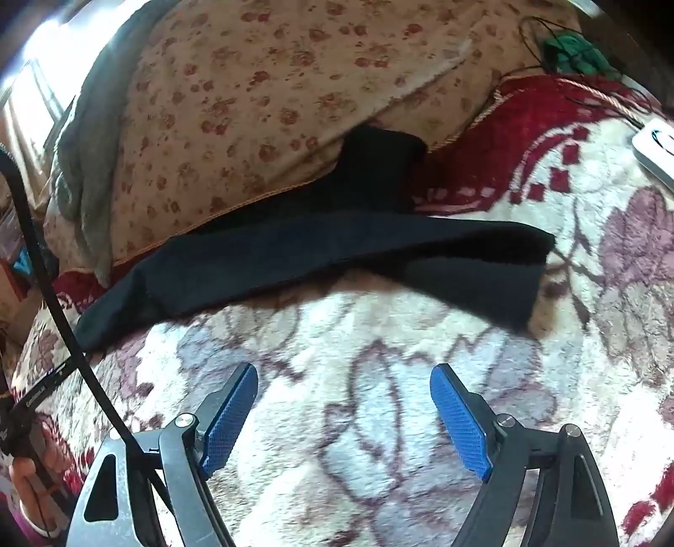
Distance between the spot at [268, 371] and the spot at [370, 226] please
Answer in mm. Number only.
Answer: 131
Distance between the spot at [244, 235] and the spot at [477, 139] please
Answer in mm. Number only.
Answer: 310
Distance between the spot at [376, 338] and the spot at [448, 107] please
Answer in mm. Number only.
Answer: 327
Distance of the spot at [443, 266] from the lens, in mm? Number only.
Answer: 163
